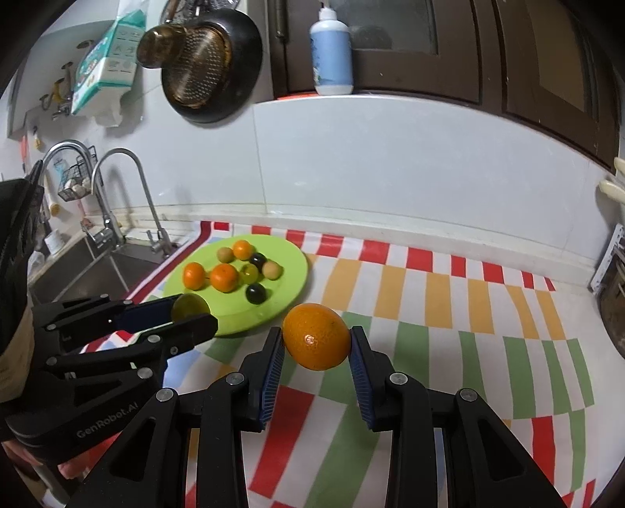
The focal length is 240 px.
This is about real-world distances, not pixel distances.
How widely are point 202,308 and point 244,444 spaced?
131mm

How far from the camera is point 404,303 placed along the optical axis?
295mm

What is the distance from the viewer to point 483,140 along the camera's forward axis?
0.245 metres

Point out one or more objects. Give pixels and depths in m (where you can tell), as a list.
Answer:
- striped cloth (430, 305): 0.288 m
- bottle (331, 51)
- sink (86, 270)
- plate (285, 297): 0.292 m
- strainer (195, 67)

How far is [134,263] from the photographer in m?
0.451

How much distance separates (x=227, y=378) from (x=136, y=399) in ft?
0.134

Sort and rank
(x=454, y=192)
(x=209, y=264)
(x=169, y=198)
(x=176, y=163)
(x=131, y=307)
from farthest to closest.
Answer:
(x=169, y=198) → (x=176, y=163) → (x=209, y=264) → (x=454, y=192) → (x=131, y=307)

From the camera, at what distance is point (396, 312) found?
284mm

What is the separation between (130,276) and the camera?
0.410 metres

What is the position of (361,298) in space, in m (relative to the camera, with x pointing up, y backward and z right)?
(-0.038, -0.307, 0.059)

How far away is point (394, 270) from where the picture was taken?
347 mm

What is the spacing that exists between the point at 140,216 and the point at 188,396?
2.307 feet

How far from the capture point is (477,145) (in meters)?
0.253

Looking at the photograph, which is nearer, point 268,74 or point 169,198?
point 268,74

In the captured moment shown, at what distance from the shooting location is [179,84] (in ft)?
0.886

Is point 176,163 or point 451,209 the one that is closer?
point 451,209

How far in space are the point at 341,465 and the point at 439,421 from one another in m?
0.142

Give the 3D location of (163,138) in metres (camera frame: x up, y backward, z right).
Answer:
(0.286, -0.392, -0.333)
